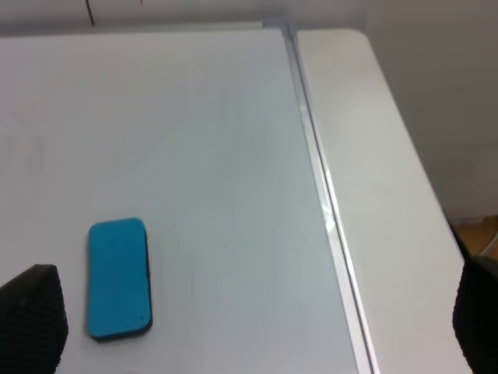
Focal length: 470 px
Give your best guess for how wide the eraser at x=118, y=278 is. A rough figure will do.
Close to 6 cm.
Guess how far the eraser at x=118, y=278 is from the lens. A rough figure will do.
Somewhere near 44 cm.
